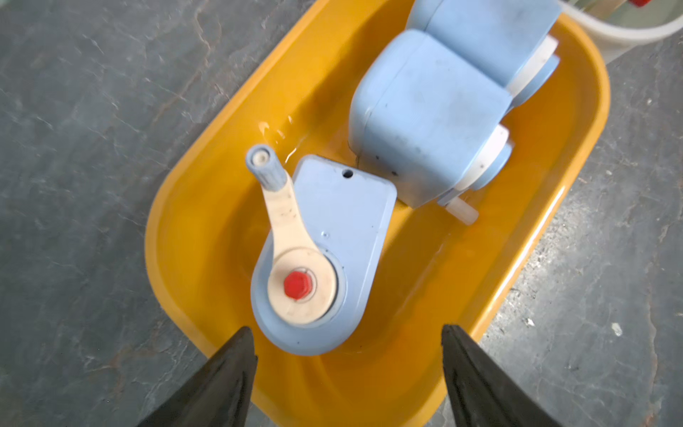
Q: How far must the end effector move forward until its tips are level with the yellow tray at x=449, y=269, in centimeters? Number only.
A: 5.7
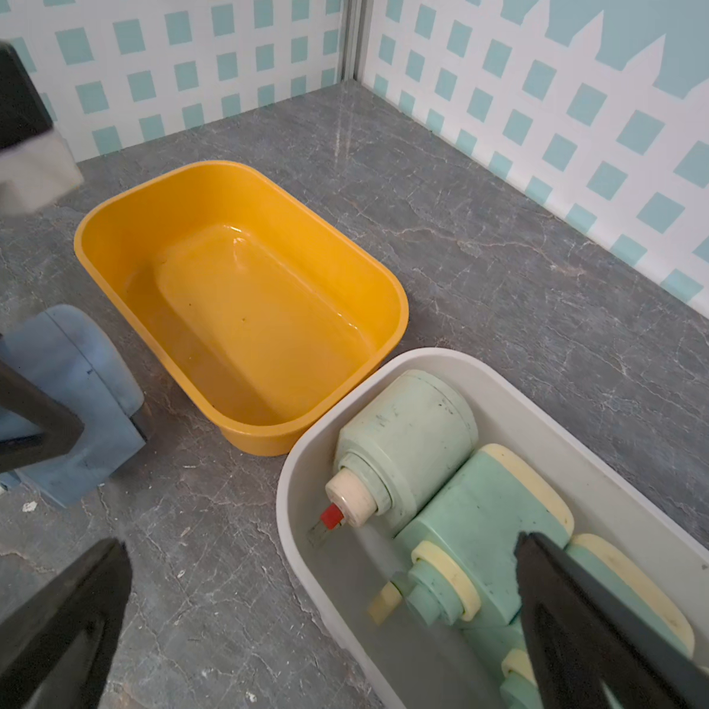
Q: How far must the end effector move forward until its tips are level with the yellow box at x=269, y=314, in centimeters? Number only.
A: 25.6
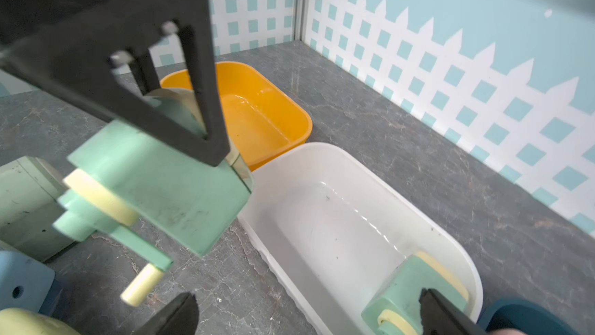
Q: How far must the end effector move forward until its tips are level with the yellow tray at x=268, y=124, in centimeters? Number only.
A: 35.3
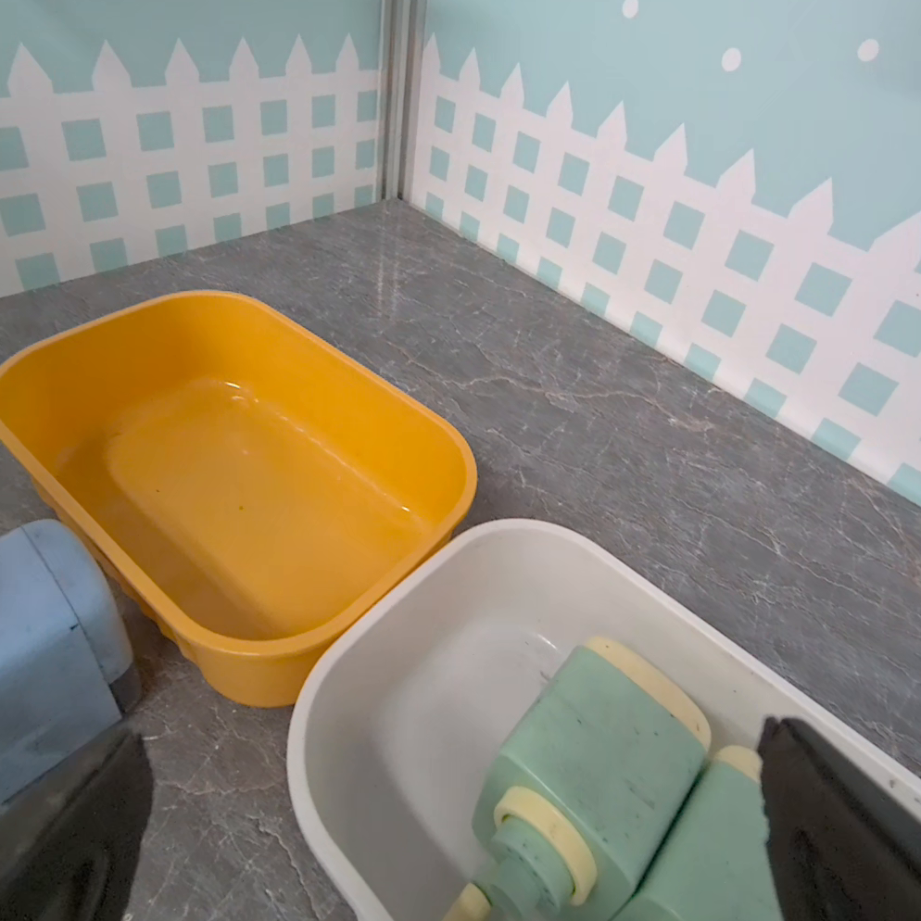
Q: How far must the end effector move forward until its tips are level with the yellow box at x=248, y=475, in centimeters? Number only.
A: 26.0
